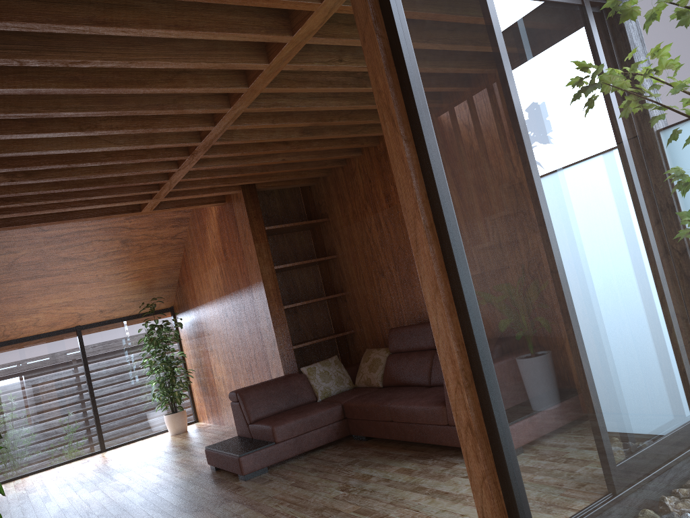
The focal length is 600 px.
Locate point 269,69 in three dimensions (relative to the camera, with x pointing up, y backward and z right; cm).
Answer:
(98, -306, -43)

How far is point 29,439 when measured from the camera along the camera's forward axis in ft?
22.5

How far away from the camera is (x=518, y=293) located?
1.99 meters

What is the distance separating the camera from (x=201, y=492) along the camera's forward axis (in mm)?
4202

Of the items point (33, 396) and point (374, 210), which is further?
point (33, 396)

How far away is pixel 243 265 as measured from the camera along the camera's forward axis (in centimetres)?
576

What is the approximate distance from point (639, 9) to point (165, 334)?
657cm

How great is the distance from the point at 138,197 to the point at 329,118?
1.92 metres

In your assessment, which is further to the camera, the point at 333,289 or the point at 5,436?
the point at 5,436

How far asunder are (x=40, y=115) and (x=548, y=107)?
2439mm

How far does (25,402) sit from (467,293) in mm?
6513

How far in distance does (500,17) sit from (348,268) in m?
4.04

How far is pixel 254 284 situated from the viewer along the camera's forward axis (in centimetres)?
562

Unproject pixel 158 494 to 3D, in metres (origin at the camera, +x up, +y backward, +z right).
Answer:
(-1.72, -4.42, -1.45)

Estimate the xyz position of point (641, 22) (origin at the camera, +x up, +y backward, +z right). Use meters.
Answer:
(0.61, -1.51, 0.73)

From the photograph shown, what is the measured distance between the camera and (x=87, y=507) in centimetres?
456

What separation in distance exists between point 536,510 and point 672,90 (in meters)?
1.44

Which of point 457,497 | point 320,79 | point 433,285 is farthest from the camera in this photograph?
point 320,79

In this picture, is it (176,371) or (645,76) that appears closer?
(645,76)

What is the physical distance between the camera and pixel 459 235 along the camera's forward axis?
7.16ft

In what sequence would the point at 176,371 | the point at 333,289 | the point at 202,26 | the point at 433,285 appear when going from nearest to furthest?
the point at 433,285, the point at 202,26, the point at 333,289, the point at 176,371

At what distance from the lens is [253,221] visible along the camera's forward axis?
18.1 ft

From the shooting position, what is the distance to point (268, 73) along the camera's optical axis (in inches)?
122
